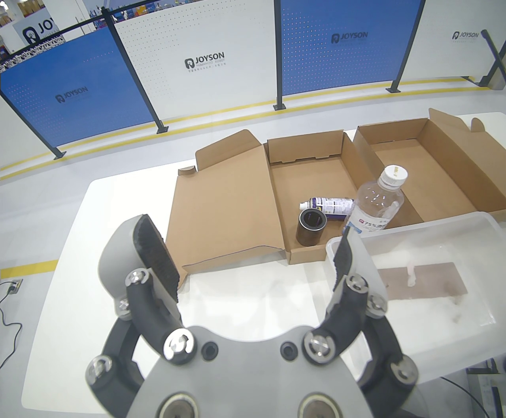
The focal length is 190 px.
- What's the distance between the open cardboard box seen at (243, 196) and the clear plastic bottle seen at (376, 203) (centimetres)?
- 25.7cm.
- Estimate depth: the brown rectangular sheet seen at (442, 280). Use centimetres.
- 32.9cm.
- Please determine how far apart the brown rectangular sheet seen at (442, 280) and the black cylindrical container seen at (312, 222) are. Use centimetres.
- 26.4cm.
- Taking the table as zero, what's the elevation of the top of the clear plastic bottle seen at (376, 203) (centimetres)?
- 18.4cm.
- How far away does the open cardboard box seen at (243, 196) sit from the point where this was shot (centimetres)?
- 43.5cm.
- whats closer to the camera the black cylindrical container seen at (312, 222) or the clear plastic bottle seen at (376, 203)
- The clear plastic bottle.
